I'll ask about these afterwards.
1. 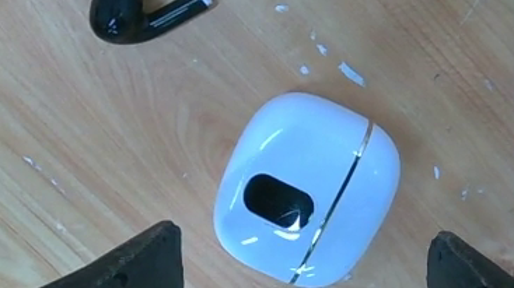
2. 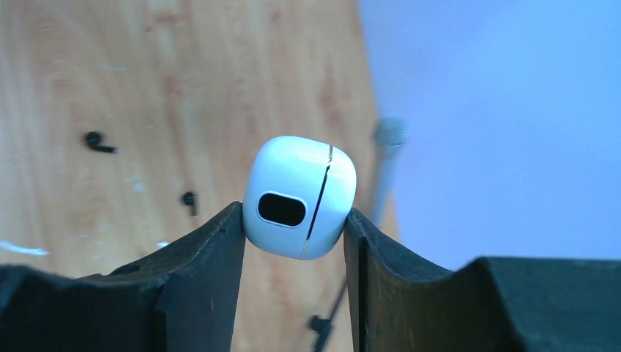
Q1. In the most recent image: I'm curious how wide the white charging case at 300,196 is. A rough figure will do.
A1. 42 mm.

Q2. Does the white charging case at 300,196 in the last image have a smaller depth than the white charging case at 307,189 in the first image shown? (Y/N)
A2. Y.

